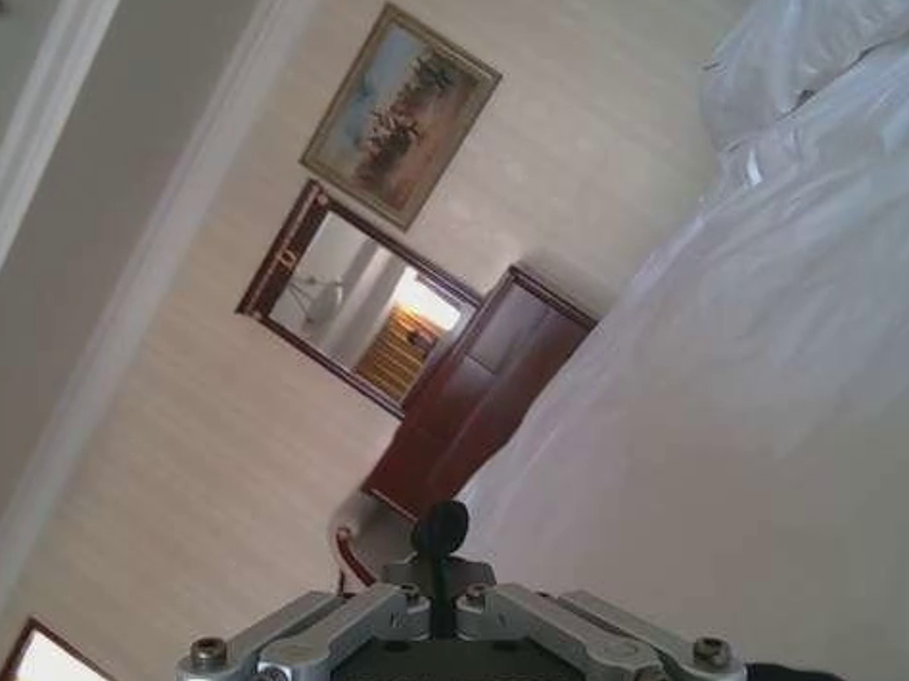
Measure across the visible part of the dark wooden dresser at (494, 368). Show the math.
Actual span ≈ 112.2 cm
Edges: (392, 506), (553, 291)
Span in pixels = √((553 - 392)² + (506 - 291)²) = 269 px
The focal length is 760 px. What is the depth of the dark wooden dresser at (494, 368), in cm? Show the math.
Distance = focal length · actual span / span in pixels = 760 · 112.2 / 269 = 317.0 cm
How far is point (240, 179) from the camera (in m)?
3.550
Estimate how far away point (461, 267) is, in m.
3.414
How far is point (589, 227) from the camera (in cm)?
325.6
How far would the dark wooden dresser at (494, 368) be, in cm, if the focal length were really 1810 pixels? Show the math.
Distance = focal length · actual span / span in pixels = 1810 · 112.2 / 269 = 755.0 cm
